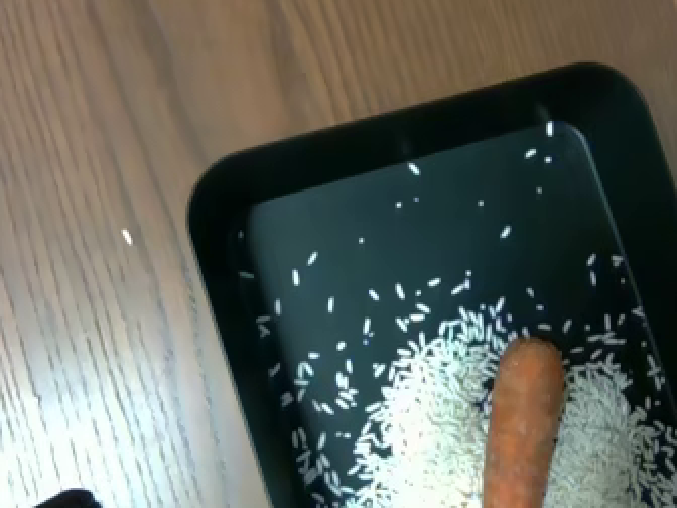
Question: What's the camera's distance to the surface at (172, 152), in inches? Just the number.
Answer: 11.4

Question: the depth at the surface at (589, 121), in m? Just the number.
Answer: 0.284

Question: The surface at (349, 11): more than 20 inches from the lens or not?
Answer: nope

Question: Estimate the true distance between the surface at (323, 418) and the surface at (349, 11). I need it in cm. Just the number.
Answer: 18.0

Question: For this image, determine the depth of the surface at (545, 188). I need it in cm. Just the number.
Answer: 28.8

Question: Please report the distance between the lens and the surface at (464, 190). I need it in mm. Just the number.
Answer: 287

